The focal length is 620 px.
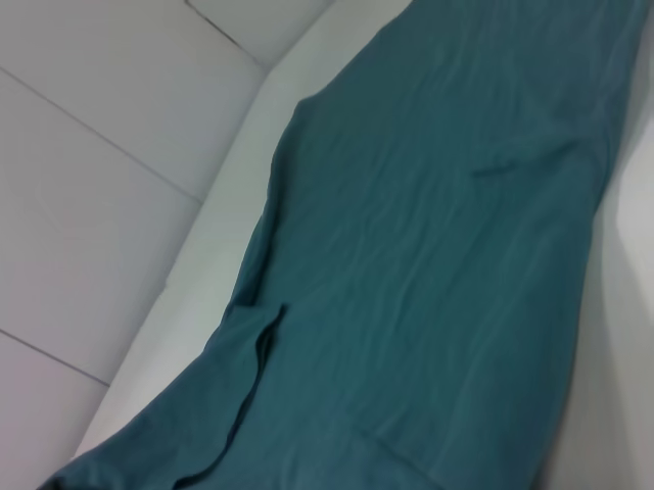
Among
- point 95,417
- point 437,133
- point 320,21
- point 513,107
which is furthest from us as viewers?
point 320,21

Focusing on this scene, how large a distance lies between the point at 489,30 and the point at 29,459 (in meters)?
0.850

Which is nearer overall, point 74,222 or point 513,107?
point 513,107

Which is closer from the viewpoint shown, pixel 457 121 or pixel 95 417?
pixel 457 121

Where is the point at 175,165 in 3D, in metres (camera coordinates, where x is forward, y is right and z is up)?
(1.208, -0.306, 0.159)

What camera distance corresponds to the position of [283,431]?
422mm

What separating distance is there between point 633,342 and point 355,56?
0.665m

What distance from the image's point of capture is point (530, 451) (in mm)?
280

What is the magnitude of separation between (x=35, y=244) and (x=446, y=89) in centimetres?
75.8

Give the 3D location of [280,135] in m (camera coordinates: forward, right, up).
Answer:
(0.974, -0.082, 0.177)

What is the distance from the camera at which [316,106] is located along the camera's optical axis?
2.829 ft

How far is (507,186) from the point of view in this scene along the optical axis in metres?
0.375

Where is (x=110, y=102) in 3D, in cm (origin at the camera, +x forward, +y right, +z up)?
(116.2, -41.3, 27.1)

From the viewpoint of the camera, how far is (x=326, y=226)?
1.893 ft

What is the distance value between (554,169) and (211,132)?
1.021 meters

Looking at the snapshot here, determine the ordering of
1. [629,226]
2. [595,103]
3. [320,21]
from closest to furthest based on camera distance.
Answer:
1. [629,226]
2. [595,103]
3. [320,21]

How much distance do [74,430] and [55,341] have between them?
0.141m

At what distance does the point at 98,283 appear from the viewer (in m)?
1.052

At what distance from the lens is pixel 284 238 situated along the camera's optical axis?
64.3 centimetres

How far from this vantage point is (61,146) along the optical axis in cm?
108.1

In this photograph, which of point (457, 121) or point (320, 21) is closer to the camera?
point (457, 121)

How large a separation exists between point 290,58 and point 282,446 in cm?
101.5

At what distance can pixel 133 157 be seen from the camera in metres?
1.161
